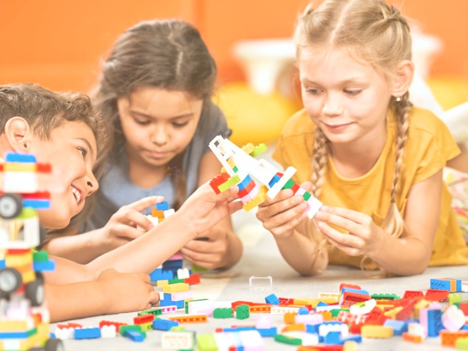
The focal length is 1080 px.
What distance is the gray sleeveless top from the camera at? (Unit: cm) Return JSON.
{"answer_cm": 167}
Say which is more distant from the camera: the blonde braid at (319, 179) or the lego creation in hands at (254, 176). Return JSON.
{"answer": "blonde braid"}
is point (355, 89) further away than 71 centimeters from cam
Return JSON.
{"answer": true}
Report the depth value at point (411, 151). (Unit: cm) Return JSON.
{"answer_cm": 152}
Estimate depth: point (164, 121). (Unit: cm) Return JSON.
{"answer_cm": 156}
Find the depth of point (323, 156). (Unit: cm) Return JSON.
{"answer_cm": 155}
